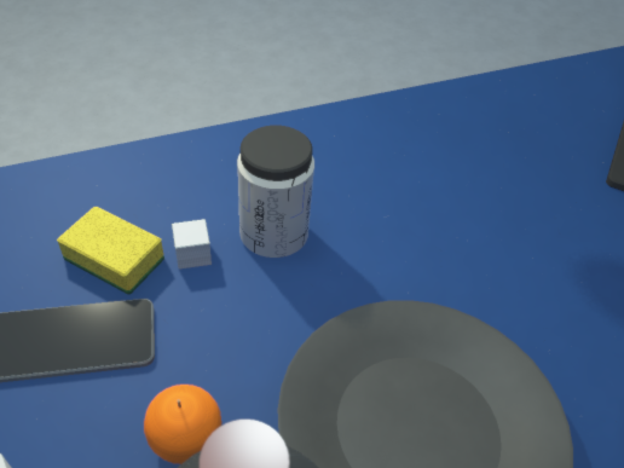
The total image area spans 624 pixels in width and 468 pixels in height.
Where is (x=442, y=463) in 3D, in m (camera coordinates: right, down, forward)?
(0.109, 0.193, 0.530)

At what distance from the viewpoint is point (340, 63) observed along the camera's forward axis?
7.480 ft

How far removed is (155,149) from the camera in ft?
2.58

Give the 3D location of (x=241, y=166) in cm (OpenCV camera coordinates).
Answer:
(-6.9, -6.6, 61.1)

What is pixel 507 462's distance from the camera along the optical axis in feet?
1.75

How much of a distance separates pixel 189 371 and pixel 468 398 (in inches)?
10.10

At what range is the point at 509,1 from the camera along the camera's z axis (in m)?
2.66

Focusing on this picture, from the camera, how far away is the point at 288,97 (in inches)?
83.60

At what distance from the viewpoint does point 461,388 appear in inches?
22.85

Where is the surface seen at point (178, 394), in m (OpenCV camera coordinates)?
(-0.108, 0.130, 0.498)

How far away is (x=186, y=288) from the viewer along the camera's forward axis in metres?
0.64

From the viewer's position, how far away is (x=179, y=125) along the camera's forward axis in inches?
78.31

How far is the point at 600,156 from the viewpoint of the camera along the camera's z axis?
0.83 meters
